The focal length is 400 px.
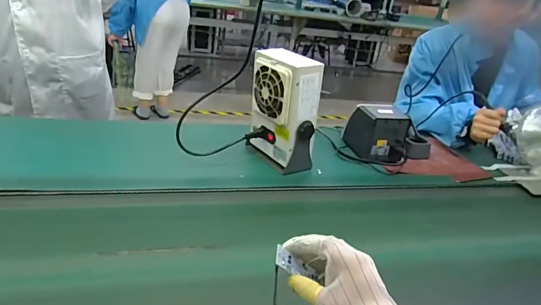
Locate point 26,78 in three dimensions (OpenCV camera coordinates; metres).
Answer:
(-0.833, -0.252, 1.340)

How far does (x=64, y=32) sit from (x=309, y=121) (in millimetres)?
968

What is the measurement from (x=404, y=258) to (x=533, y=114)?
1.975 feet

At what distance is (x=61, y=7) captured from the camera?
1292 millimetres

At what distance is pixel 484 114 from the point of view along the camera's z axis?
3.554ft

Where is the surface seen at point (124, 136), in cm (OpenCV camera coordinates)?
(-45.8, -5.1, 123.3)

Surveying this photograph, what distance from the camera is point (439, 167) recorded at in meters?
1.057

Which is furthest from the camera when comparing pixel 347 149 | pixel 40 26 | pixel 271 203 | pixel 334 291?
pixel 40 26

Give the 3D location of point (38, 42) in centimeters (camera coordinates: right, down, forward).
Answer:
(-77.2, -36.7, 130.5)

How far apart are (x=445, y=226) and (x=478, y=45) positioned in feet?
2.594

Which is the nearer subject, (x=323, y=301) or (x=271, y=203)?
(x=323, y=301)

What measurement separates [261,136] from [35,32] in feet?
2.965

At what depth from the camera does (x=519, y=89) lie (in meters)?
1.464

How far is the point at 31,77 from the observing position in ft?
4.399

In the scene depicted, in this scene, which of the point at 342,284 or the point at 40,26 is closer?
the point at 342,284

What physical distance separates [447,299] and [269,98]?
546mm

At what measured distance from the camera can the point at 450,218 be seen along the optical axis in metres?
0.855

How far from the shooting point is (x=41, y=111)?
1401mm

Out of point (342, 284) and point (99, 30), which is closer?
point (342, 284)

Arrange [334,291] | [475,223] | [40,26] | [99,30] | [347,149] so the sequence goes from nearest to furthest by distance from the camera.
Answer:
[334,291] → [475,223] → [347,149] → [40,26] → [99,30]

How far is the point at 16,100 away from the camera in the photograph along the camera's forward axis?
54.68 inches

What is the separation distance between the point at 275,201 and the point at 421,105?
808 mm

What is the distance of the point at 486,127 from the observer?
107.5 centimetres
